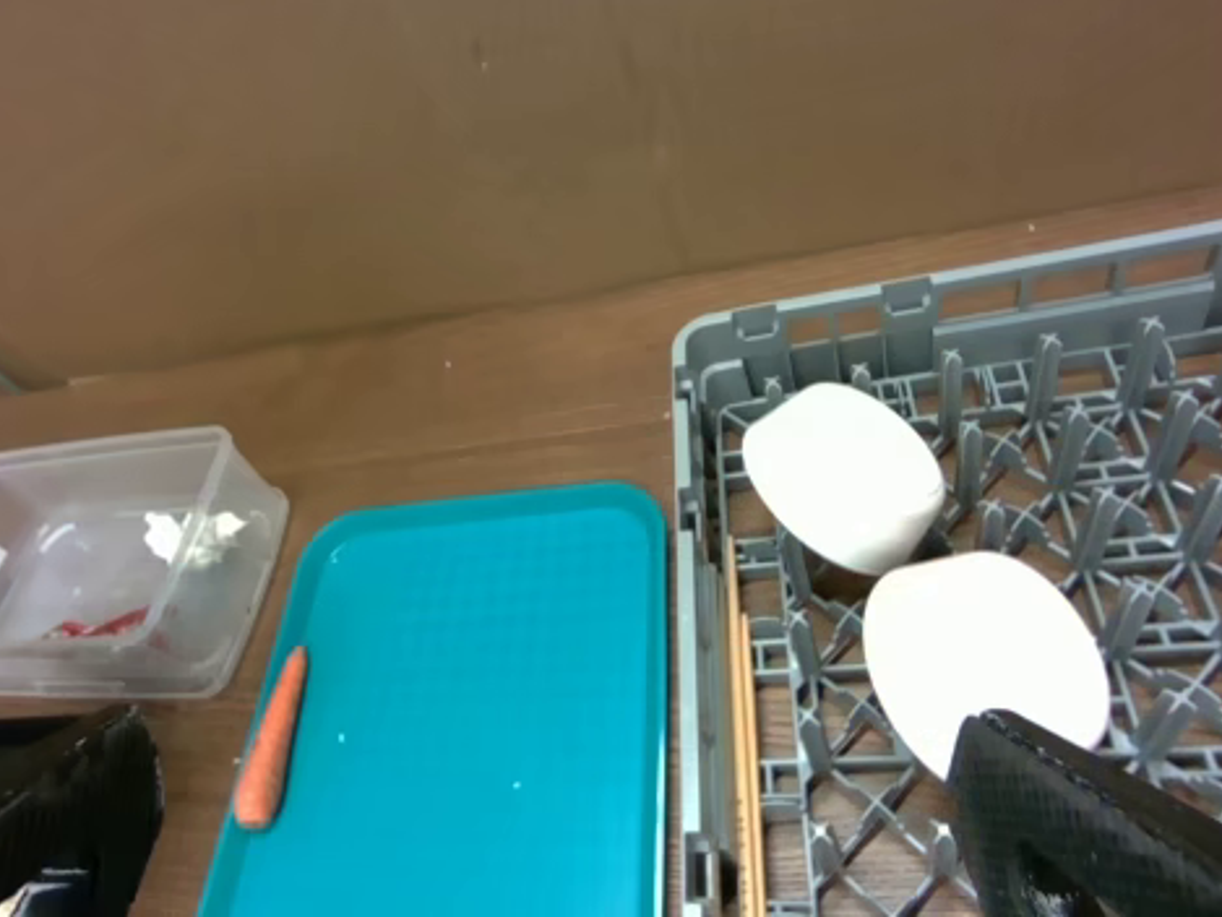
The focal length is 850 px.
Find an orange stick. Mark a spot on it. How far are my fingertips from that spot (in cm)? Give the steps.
Where the fingertips would meet: at (553, 755), depth ≈ 9.5 cm
Orange stick: at (259, 795), depth ≈ 56.4 cm
Ahead = object depth - fingertip depth = 56.4 - 9.5 = 46.9 cm
Right of the fingertips ≈ -19.8 cm
Down from the fingertips ≈ 20.1 cm
Total distance = √(ahead² + right² + down²) = √(46.9² + (-19.8)² + 20.1²) = 54.7 cm
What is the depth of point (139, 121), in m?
0.689
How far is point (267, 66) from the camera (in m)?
0.632
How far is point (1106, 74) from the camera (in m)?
0.559
